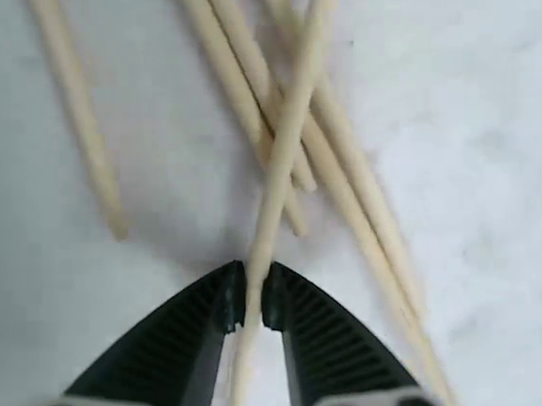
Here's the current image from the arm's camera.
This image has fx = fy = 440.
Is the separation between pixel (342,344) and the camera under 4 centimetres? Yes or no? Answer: no
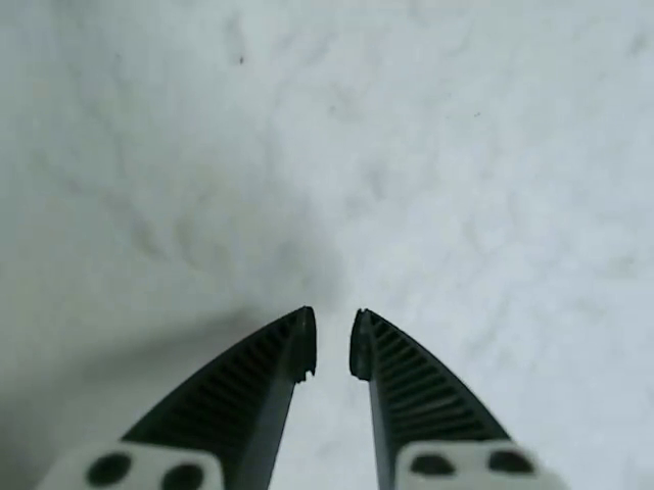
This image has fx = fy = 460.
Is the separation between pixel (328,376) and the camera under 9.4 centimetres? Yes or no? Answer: no
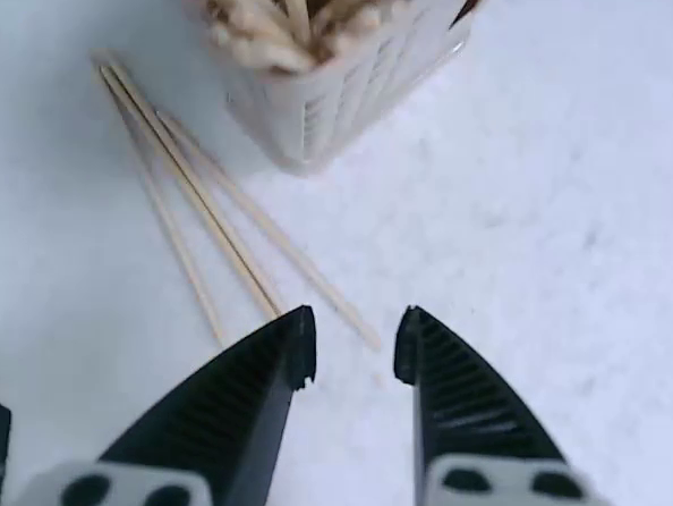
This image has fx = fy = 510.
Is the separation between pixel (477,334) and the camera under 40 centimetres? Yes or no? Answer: yes
